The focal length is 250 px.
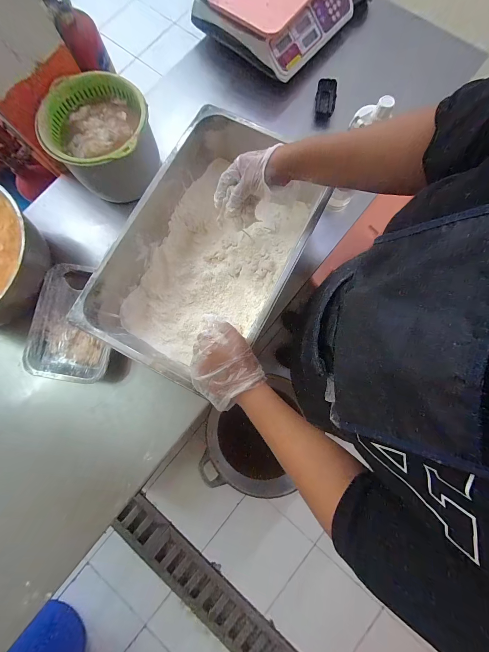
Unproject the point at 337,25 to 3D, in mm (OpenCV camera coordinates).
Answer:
(265, -859, 709)

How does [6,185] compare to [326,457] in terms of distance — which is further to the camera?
[6,185]

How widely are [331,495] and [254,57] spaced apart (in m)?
1.00

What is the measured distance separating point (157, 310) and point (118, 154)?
12.85 inches

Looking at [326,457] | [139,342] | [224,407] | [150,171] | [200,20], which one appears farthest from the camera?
[200,20]

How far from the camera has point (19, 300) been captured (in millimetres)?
581

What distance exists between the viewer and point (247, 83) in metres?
0.72

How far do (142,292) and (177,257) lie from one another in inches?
4.76

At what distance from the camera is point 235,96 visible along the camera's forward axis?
76.5 cm

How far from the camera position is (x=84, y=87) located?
55.6cm

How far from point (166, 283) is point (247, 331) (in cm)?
23.9

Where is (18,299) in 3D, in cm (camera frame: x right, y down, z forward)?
(-52.7, -6.2, 57.9)

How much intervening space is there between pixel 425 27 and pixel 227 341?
1021mm

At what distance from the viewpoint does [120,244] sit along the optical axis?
494 millimetres

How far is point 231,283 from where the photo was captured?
1.930 feet

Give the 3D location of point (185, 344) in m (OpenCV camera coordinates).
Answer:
(-0.137, 0.042, 0.579)

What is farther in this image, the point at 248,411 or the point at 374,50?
the point at 374,50

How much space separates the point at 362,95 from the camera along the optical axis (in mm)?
805

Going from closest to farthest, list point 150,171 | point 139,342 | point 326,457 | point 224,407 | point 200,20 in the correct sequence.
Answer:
1. point 326,457
2. point 224,407
3. point 139,342
4. point 150,171
5. point 200,20

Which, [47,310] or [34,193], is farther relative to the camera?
[34,193]

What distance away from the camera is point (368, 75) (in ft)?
2.53

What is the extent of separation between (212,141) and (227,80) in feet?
1.15

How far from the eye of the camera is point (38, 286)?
602mm
